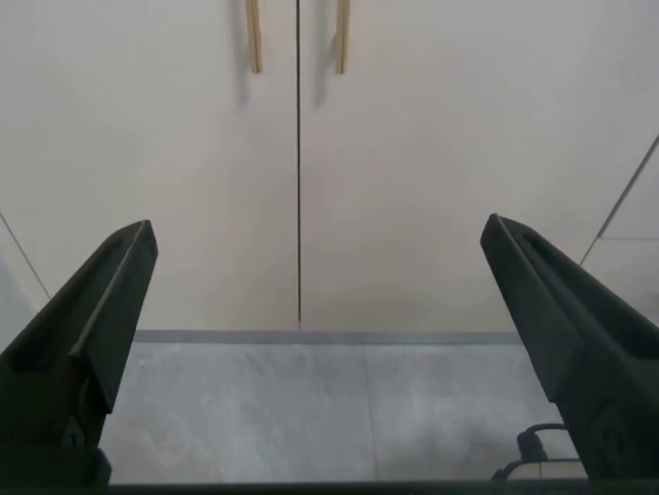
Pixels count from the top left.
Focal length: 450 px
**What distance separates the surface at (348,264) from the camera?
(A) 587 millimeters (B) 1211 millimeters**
(A) 587 millimeters

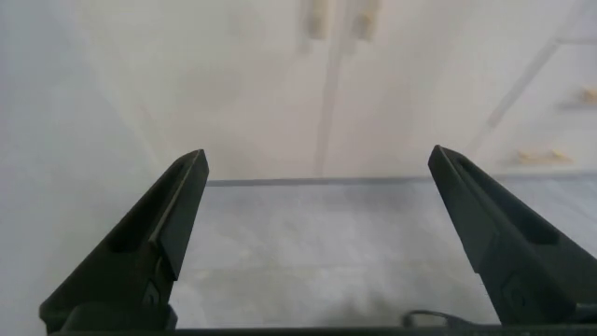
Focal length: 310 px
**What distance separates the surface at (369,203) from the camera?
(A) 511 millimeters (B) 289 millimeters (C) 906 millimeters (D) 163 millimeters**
(C) 906 millimeters

